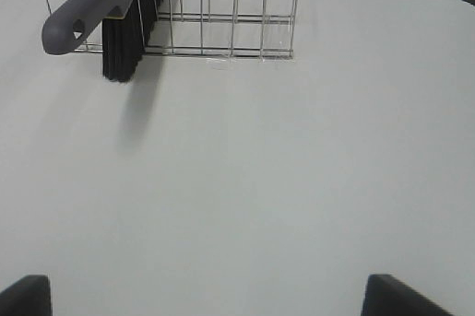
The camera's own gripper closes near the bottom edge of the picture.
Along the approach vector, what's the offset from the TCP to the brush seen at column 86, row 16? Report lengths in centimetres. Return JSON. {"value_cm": 32.7}
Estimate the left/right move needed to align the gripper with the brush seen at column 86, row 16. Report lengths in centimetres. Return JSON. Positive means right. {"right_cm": -9.6}
